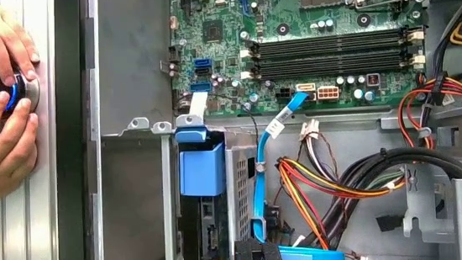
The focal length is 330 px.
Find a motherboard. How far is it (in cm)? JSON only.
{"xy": [287, 7], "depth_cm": 32.3}
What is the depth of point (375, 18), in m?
0.302
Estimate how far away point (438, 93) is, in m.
0.250
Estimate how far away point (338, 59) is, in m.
0.304
